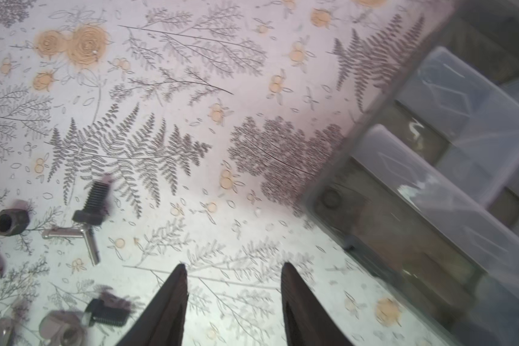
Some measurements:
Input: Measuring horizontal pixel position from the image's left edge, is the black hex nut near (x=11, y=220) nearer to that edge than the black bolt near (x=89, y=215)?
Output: yes
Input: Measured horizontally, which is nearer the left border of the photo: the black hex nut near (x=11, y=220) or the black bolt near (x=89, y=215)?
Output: the black hex nut
